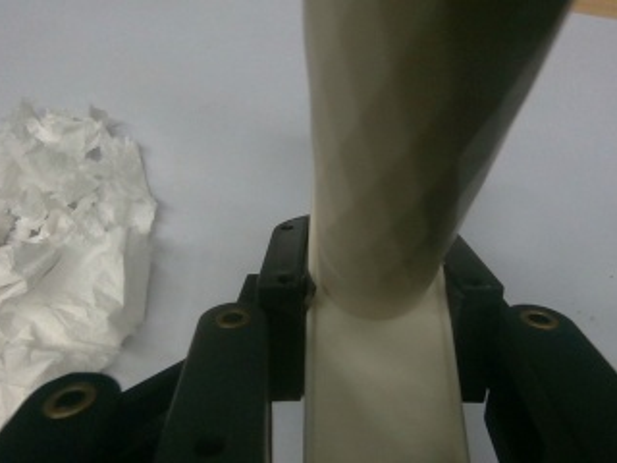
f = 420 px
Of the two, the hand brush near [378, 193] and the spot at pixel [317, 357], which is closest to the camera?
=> the hand brush near [378, 193]
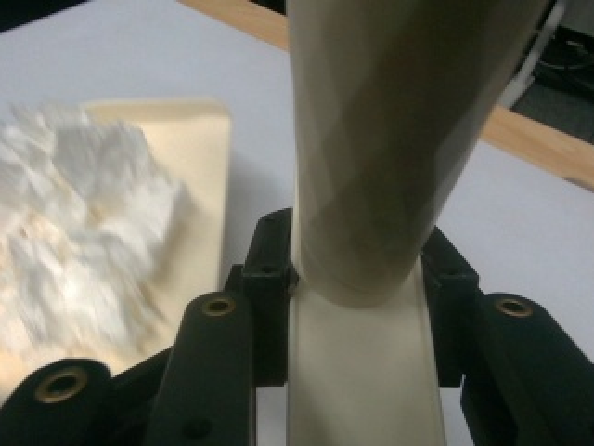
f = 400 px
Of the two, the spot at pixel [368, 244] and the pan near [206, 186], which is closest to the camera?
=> the spot at pixel [368, 244]
